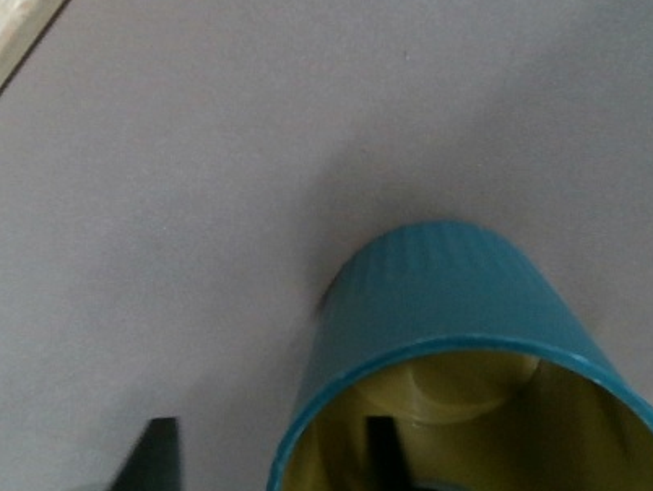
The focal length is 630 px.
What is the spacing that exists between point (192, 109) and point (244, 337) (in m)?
0.080

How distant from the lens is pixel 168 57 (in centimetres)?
19.5

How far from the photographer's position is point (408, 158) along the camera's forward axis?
0.197 meters

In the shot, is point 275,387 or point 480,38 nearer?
point 480,38

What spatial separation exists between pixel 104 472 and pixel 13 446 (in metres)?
0.038

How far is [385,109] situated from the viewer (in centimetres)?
19.3

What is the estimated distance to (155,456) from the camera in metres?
0.140

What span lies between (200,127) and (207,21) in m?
0.033

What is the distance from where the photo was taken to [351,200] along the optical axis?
0.665 feet

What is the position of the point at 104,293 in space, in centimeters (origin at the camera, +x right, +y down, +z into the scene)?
(-7.9, 1.7, 22.3)

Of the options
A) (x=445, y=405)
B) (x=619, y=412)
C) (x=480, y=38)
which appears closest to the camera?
(x=619, y=412)

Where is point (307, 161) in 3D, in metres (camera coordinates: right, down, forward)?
(-0.006, -0.027, 0.200)

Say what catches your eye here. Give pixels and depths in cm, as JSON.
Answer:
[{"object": "cup", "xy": [471, 314], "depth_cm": 12.3}]

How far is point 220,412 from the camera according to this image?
23.2 cm

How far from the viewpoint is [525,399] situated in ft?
0.688

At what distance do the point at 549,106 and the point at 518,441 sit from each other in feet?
0.338

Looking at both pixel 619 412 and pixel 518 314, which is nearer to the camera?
pixel 518 314

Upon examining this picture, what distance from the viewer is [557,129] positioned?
19.0 centimetres
